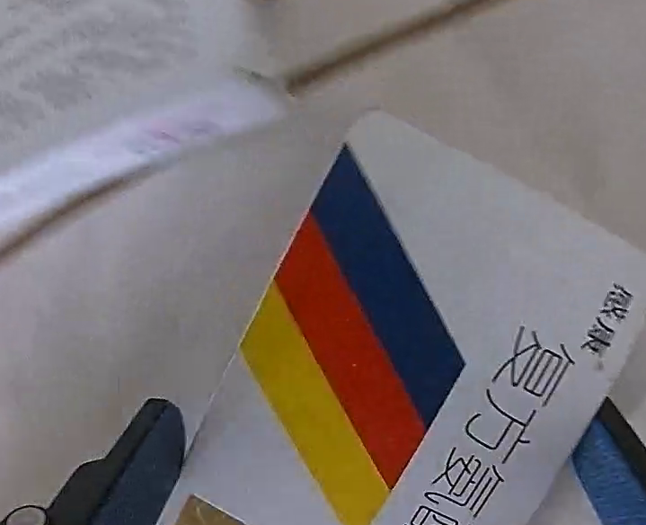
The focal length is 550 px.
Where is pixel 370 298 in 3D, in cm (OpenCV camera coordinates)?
(0.9, 0.7, 10.5)

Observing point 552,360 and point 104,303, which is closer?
point 552,360

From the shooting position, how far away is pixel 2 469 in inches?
5.09

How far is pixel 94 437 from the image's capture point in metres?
0.128

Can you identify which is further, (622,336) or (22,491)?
(22,491)

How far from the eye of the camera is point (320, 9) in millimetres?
125

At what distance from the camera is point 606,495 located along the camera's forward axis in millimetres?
89

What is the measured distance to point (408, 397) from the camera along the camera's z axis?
10.4 centimetres

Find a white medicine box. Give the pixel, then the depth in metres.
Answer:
(381, 410), 0.105 metres

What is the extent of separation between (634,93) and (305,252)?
0.088 metres

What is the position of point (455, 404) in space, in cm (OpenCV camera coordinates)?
(2.5, 2.8, 10.3)

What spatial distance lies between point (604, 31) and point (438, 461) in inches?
4.26

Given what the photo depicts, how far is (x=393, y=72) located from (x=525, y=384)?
0.075 metres

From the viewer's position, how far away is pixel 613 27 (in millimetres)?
116

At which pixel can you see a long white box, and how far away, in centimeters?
[4, 113], 11.6 centimeters

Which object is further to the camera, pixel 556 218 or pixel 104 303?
pixel 104 303

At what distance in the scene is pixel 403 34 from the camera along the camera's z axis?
0.402 feet

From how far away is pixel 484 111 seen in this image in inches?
4.74

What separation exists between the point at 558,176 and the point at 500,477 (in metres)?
0.068
